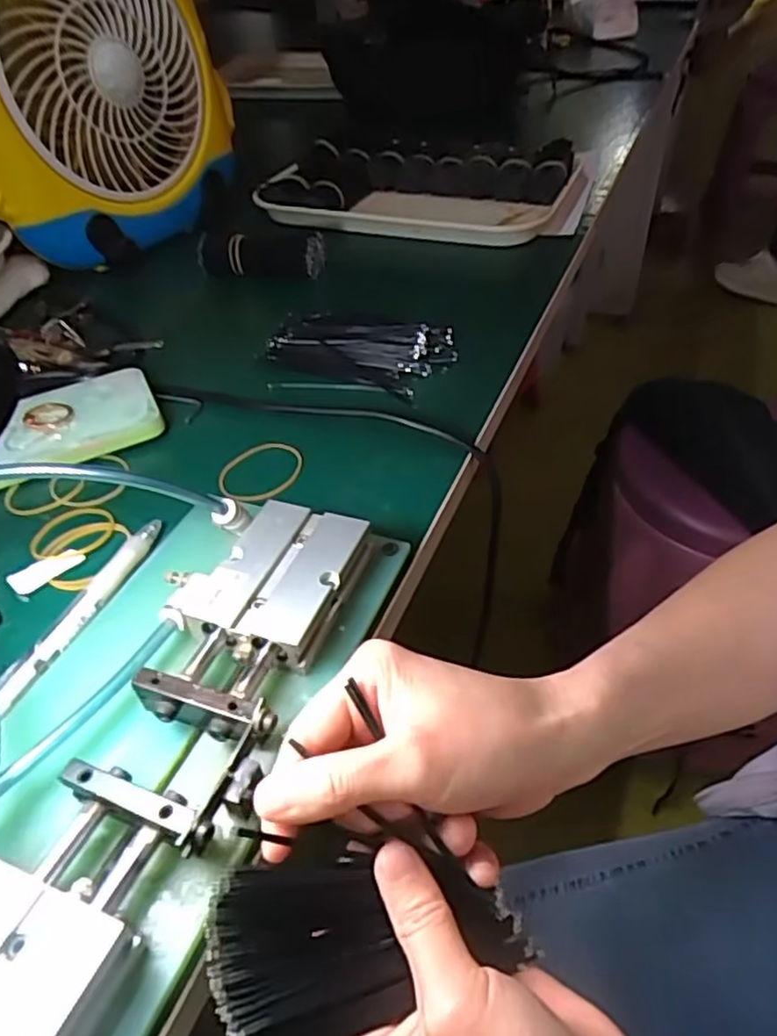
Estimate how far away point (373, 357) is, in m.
0.466
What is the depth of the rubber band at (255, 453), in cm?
39.5
